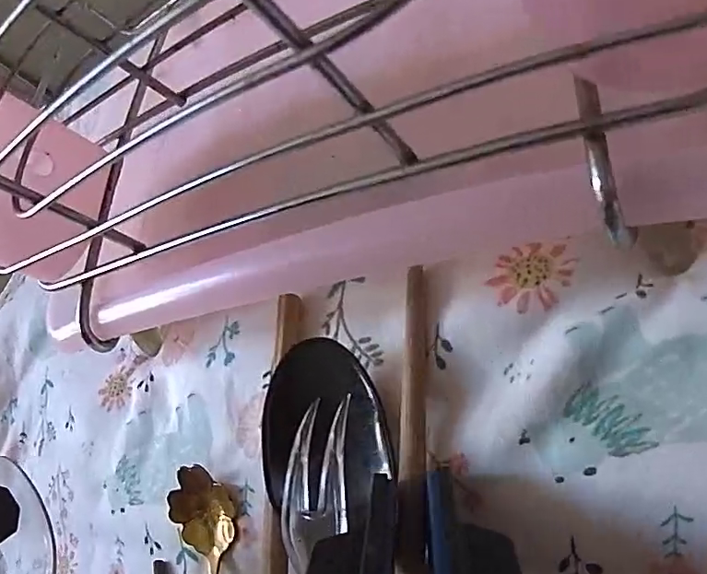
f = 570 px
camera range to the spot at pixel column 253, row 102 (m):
0.171
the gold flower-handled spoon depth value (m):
0.163
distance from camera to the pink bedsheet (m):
not in the image
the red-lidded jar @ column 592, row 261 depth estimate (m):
no red-lidded jar in view
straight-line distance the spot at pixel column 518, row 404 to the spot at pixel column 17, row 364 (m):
0.277
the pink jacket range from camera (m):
not visible
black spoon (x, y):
column 314, row 387
